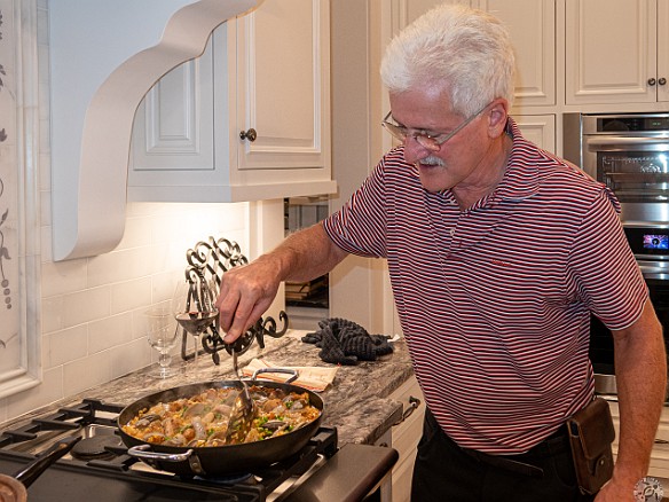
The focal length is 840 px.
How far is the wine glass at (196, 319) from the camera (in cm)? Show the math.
Edge pixels: (201, 272), (182, 358)
Physical size ≈ 24.9 cm
Size in pixels = √((201 − 182)² + (358 − 272)²) = 88 px
Depth = focal length × physical size ÷ size in pixels = 840 × 24.9 ÷ 88 = 237.7 cm
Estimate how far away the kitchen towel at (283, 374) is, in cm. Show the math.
Edge pixels: (241, 370), (334, 379)
Physical size ≈ 24.9 cm
Size in pixels = √((334 − 241)² + (379 − 370)²) = 93 px
Depth = focal length × physical size ÷ size in pixels = 840 × 24.9 ÷ 93 = 224.9 cm
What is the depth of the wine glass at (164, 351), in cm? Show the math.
Edge pixels: (168, 323), (155, 377)
Physical size ≈ 14.6 cm
Size in pixels = √((168 − 155)² + (377 − 323)²) = 56 px
Depth = focal length × physical size ÷ size in pixels = 840 × 14.6 ÷ 56 = 219.0 cm
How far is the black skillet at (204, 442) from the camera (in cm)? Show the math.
Edge pixels: (117, 425), (320, 425)
Physical size ≈ 34.4 cm
Size in pixels = 320 − 117 = 203 px
Depth = focal length × physical size ÷ size in pixels = 840 × 34.4 ÷ 203 = 142.3 cm
